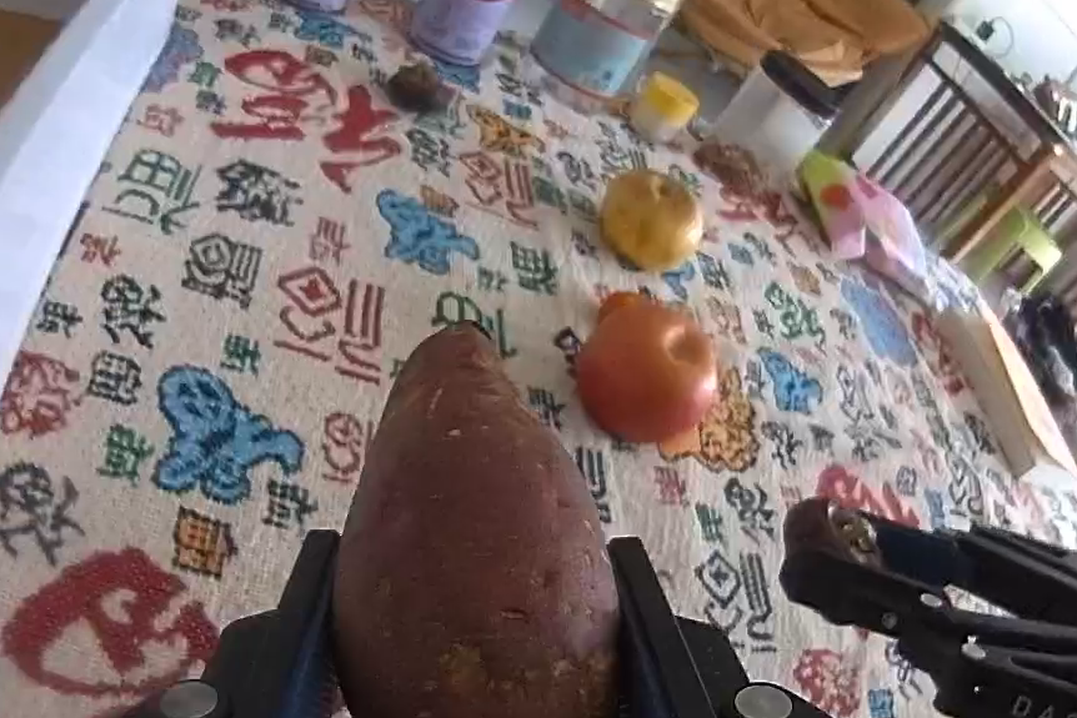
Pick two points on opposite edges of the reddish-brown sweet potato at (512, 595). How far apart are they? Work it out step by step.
Real size ~ 3.7 cm
Endpoints: (335, 595), (615, 595)
Apparent size = 615 - 335 = 280 px
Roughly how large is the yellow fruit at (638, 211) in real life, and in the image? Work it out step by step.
Real size ~ 6.6 cm
Endpoints: (606, 190), (694, 249)
Apparent size = sqrt((694 - 606)**2 + (249 - 190)**2) = 106 px
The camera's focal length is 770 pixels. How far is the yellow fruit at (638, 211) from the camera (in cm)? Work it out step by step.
Depth = focal length * real size / apparent size = 770 * 6.6 / 106 = 47.9 cm
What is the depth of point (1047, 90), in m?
1.96
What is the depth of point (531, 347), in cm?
39.3
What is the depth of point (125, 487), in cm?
25.3
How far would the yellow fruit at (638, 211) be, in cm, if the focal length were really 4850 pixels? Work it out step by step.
Depth = focal length * real size / apparent size = 4850 * 6.6 / 106 = 302.0 cm
